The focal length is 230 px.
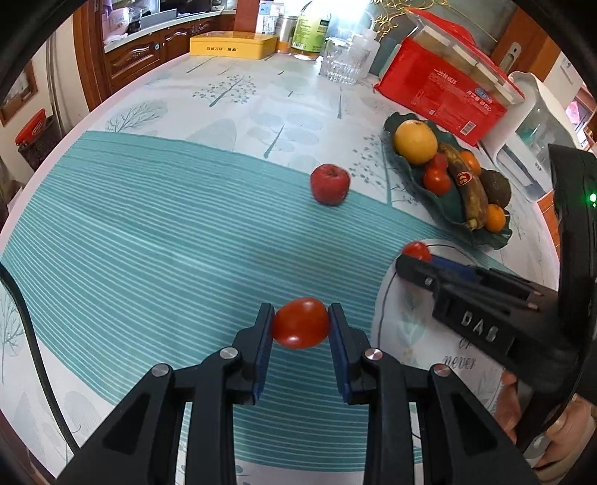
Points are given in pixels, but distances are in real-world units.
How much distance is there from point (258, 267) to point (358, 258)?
0.075 m

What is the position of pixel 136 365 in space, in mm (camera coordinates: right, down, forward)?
(-101, 71, 105)

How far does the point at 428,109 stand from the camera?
0.348 m

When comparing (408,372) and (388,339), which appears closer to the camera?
(408,372)

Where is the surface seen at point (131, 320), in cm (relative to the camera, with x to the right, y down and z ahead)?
(-10.8, 4.4, 11.6)

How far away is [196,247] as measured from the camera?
0.489 ft

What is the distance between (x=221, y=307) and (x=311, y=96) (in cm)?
31.1

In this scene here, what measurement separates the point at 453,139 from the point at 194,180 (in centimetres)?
40.6

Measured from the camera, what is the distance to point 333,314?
108 mm

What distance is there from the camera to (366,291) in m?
0.162

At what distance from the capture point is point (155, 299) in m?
0.127

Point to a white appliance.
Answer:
(533, 123)

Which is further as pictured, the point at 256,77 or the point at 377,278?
the point at 256,77

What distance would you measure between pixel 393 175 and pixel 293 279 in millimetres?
172

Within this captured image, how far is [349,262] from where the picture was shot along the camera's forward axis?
0.555ft

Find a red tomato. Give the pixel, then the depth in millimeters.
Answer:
[300, 322], 105 millimeters

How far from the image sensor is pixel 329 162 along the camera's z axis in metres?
0.216

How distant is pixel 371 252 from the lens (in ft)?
0.584

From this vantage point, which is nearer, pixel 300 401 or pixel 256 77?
pixel 300 401
